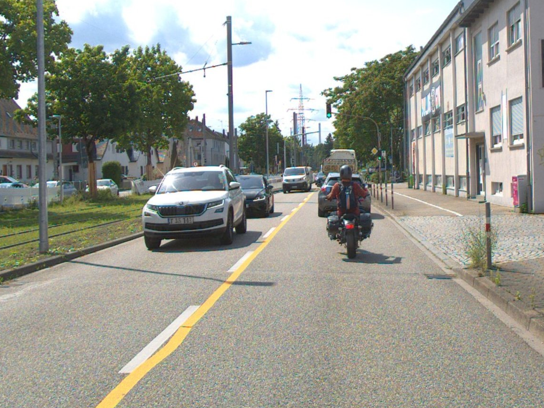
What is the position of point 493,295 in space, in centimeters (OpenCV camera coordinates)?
(280, 111, 953)

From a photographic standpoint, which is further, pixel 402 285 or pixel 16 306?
pixel 402 285

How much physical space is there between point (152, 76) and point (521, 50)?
44161 mm

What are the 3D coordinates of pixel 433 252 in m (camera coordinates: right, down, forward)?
(3.22, 0.92, 15.01)

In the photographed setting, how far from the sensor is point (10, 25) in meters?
36.7

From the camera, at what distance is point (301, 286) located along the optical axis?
10434 millimetres

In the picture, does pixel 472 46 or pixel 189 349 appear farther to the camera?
pixel 472 46

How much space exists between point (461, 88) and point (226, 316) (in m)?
29.6

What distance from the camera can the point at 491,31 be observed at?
94.7ft

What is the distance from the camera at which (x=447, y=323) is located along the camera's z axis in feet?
26.0

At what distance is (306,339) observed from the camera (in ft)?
23.7

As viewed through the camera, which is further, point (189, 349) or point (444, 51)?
point (444, 51)

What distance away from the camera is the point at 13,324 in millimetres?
8579

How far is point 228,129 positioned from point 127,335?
37.2 m

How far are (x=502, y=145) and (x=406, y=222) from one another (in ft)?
21.7

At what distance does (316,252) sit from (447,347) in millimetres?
8202

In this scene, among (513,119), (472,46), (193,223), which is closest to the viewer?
(193,223)

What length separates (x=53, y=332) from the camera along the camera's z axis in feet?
26.2

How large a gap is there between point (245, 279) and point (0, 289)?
373 cm

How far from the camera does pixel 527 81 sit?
23.1 meters

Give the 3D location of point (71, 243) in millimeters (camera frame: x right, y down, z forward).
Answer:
(-4838, 917, 19126)

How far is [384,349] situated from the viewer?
6.83 meters

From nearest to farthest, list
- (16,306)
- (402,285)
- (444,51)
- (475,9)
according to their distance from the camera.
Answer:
(16,306), (402,285), (475,9), (444,51)
